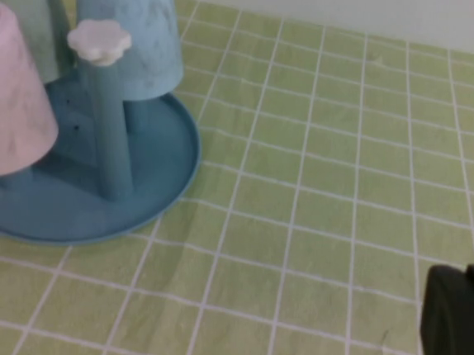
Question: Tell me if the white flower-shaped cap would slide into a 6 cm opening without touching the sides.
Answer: yes

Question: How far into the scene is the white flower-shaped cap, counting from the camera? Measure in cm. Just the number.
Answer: 26.8

